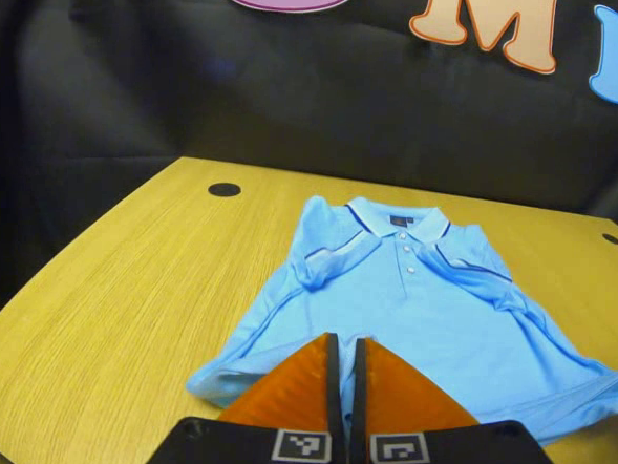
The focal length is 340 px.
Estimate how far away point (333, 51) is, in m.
0.51
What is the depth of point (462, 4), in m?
0.47
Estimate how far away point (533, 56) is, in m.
0.52
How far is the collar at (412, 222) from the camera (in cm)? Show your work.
Physical span ≈ 14.6 cm
Edge pixels: (353, 214), (448, 227)
Span in pixels = √((448 - 353)² + (227 - 214)²) = 96 px
Distance = focal length × physical span / span in pixels = 340 × 14.6 / 96 = 51.7 cm
